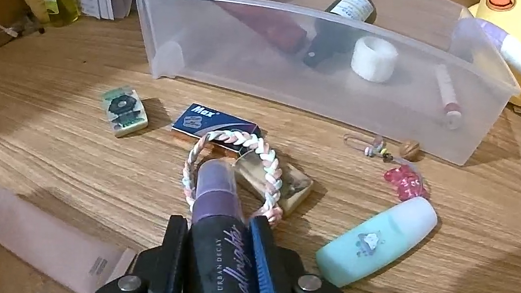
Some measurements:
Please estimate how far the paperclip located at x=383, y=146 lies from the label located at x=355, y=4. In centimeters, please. 13.5 centimeters
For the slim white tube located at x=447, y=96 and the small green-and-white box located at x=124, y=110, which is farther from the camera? the small green-and-white box
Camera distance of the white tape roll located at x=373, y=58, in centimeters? 14.9 centimeters
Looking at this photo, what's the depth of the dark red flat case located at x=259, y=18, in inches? 6.5 inches
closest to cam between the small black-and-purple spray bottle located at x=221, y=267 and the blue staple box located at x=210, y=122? the small black-and-purple spray bottle
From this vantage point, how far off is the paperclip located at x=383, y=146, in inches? 7.1 inches
